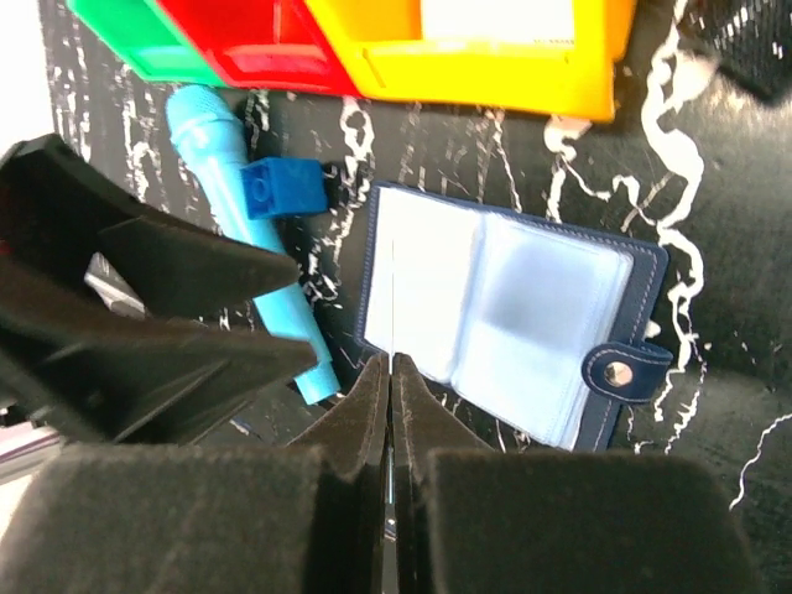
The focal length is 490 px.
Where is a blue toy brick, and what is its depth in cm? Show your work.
Pixel: (285, 186)
Edge pixels: (245, 190), (323, 182)
Size in the image = √((323 − 245)² + (190 − 182)²) = 78 px
Real size ≈ 4.8 cm
Distance from the camera = focal length × real size / size in the image = 490 × 4.8 / 78 = 30.2 cm
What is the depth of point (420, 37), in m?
0.237
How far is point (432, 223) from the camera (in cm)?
25.8
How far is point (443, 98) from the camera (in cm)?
20.9
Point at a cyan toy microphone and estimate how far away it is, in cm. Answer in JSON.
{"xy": [207, 136], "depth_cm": 32.4}
